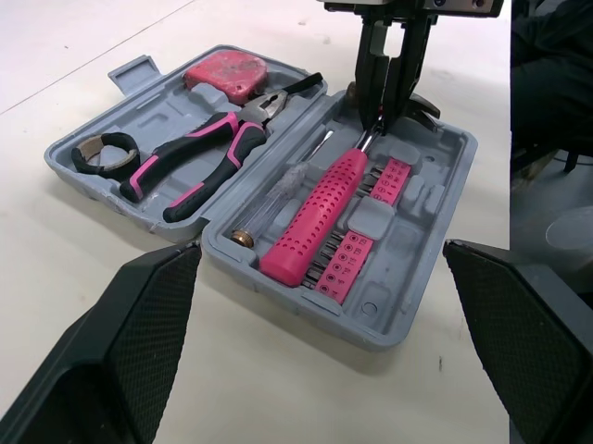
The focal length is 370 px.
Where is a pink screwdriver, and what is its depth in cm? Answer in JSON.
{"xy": [287, 261], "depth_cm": 19.4}
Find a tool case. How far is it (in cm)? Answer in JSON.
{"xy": [159, 110], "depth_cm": 28.3}
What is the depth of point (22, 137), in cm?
27.7
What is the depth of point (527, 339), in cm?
6.8
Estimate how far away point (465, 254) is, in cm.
9.2
